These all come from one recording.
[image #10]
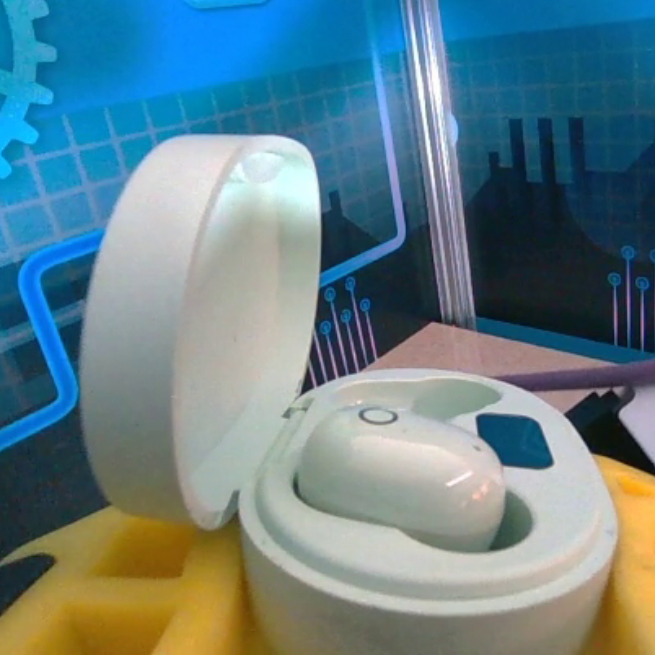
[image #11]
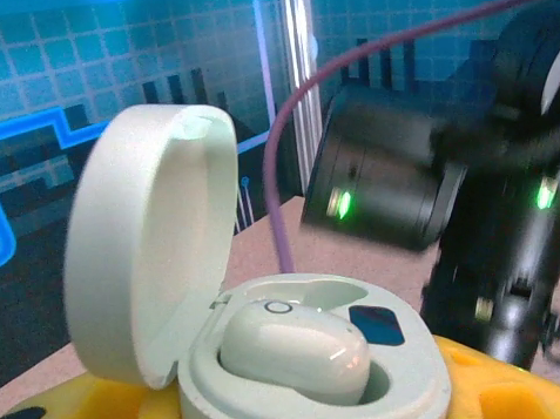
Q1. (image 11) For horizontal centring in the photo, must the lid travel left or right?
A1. right

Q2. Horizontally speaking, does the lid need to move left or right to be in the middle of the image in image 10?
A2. right

